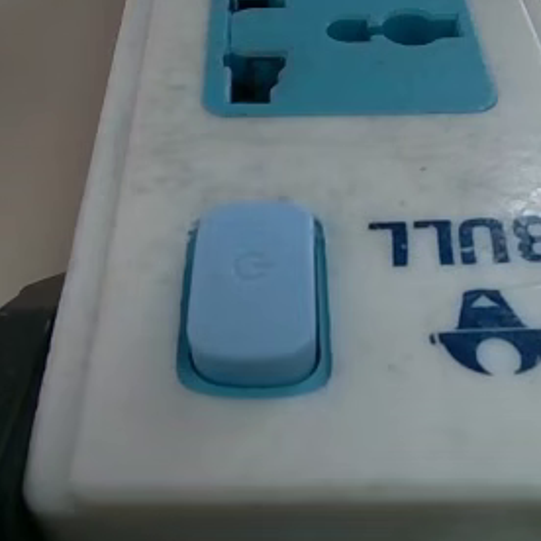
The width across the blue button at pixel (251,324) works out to 1.1 cm.
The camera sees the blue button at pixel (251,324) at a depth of 6.3 cm.
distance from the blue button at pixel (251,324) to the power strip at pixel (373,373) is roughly 1.1 cm
